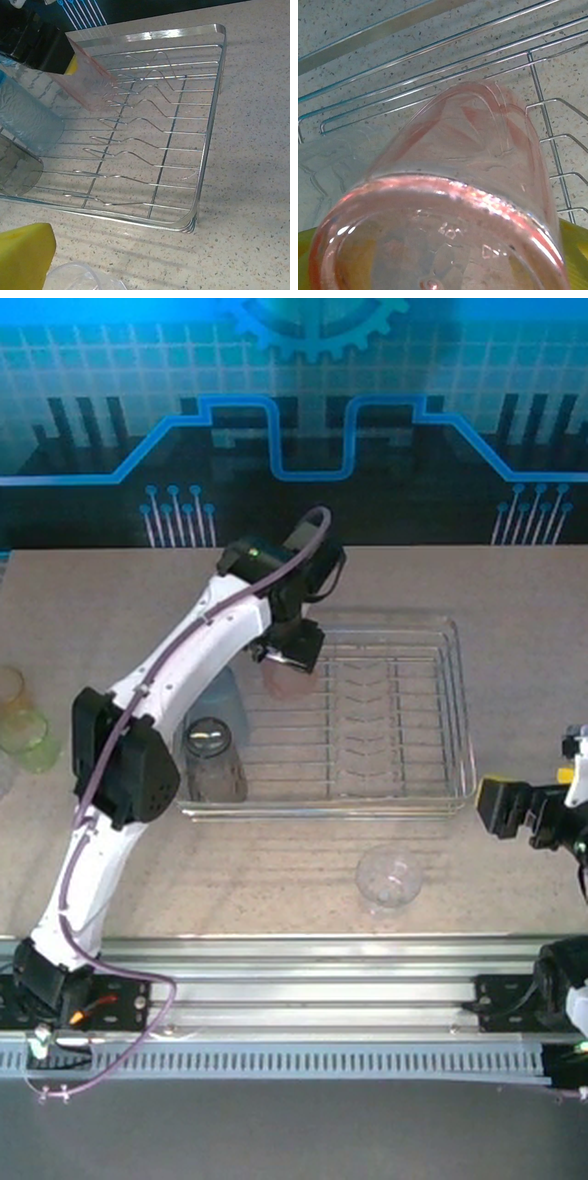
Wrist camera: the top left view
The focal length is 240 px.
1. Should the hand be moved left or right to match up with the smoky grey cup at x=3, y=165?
Left
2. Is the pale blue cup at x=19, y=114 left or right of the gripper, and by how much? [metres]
Left 0.248 metres
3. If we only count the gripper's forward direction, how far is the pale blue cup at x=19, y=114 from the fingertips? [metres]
Around 0.301 metres
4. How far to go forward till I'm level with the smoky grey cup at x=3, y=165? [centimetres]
Around 24.1 centimetres
